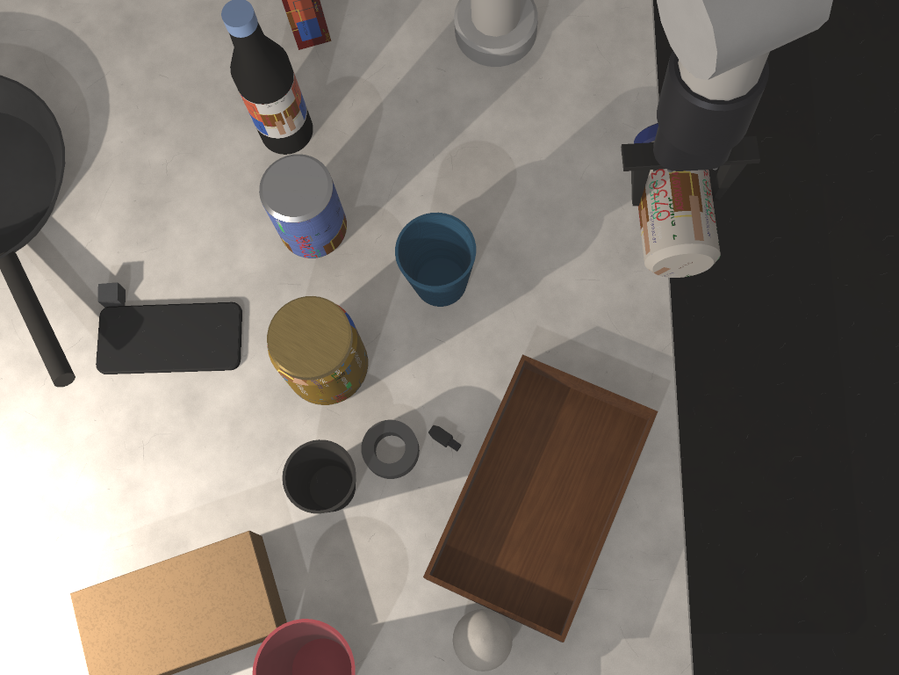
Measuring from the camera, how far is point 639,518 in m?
1.049

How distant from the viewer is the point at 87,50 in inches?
48.33

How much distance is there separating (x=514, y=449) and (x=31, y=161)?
632mm

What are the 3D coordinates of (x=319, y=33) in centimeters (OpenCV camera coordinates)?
(-14.8, -34.4, 119.4)

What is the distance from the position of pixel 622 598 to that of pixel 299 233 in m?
0.484

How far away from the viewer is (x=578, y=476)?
1061 mm

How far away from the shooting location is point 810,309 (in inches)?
71.48

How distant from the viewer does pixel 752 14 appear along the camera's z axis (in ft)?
1.996

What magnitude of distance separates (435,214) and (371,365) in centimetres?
17.6

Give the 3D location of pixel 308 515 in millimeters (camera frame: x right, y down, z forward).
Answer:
(-143, 180, 1066)

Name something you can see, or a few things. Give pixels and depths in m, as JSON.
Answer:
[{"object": "can", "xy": [304, 206], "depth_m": 1.040}]

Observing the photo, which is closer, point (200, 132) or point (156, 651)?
point (156, 651)

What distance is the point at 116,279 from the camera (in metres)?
1.146

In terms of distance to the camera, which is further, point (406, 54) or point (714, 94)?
point (406, 54)

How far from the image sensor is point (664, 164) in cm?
80.4

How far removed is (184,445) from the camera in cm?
109.2

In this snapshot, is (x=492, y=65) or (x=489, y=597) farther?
(x=492, y=65)

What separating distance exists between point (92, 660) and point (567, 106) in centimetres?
75.3
